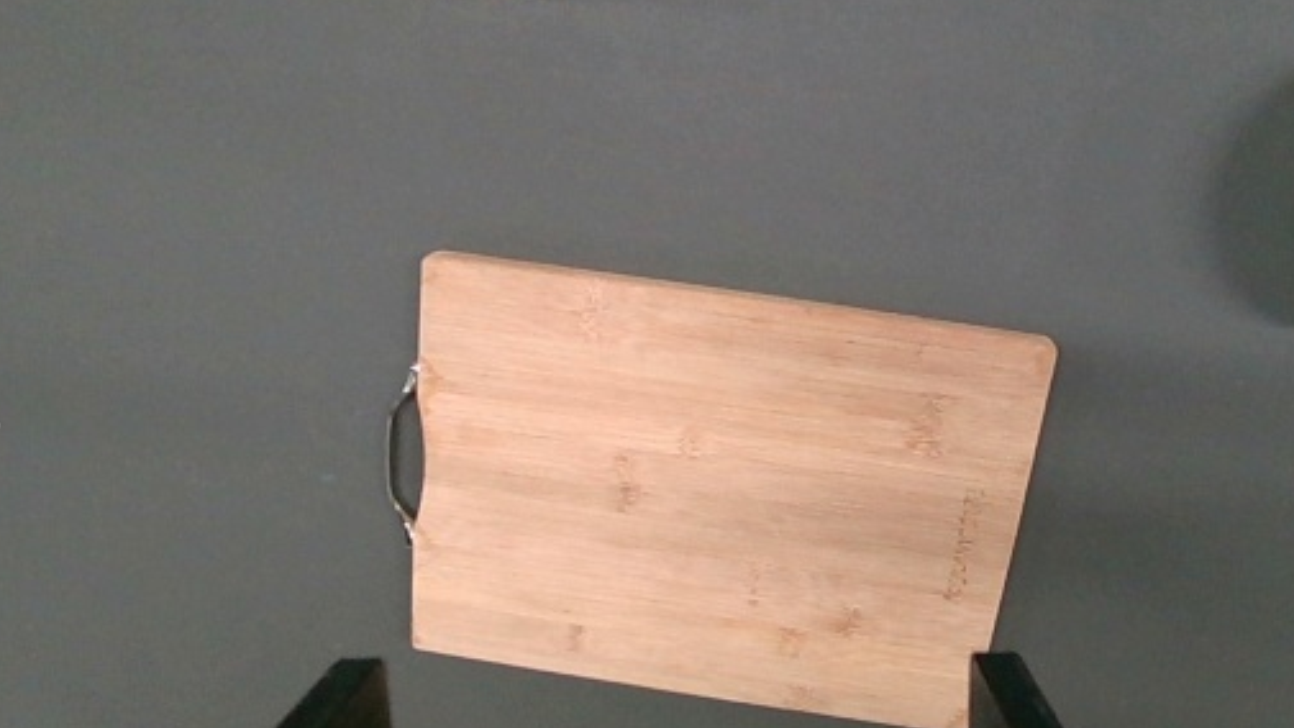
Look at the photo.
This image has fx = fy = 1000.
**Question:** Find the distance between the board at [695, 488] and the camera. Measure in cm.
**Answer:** It's about 54.0cm away.

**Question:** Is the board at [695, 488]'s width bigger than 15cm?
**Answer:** Yes

